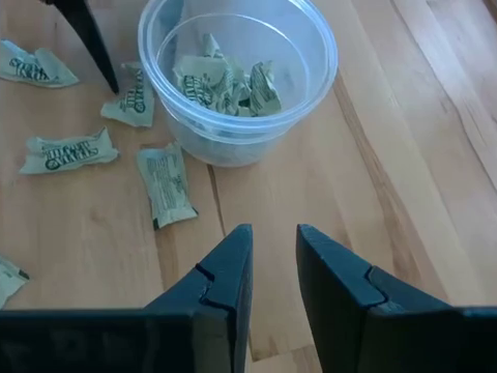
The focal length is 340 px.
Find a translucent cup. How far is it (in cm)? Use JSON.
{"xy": [264, 30], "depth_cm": 22.1}
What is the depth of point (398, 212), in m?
0.25
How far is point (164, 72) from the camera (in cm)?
19.2
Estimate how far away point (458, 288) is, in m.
0.24
